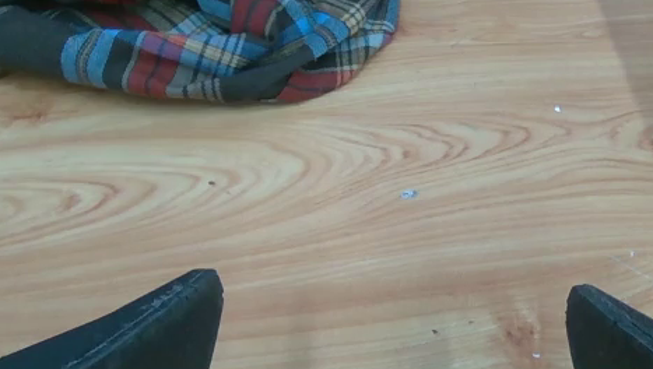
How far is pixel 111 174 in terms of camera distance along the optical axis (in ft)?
0.930

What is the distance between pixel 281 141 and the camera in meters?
0.282

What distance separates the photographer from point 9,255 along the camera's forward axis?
266 millimetres

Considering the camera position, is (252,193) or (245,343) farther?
(252,193)

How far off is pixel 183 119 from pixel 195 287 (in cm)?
17.2

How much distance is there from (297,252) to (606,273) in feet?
0.404

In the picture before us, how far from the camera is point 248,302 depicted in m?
0.239

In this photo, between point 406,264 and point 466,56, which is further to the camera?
point 466,56

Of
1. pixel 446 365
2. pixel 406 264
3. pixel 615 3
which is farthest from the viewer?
pixel 615 3

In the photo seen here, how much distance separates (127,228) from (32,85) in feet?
0.352

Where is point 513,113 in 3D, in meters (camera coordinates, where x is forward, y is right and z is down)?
(0.274, 0.087, -0.033)

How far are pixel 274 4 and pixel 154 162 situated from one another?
94 mm

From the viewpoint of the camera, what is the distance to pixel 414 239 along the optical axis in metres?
0.244

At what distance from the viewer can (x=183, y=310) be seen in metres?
0.129

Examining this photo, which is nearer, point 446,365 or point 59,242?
point 446,365

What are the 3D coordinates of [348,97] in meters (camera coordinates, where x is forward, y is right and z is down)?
(0.292, 0.011, -0.041)

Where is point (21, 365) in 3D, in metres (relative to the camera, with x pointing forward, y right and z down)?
(0.092, -0.044, 0.027)

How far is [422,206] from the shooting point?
0.253 metres

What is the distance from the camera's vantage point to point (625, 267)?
0.734 feet

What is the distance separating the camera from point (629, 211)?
237 mm

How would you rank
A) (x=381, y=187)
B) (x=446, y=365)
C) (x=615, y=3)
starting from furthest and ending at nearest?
(x=615, y=3)
(x=381, y=187)
(x=446, y=365)

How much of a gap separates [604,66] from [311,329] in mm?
188

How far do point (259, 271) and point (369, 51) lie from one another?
12.3cm
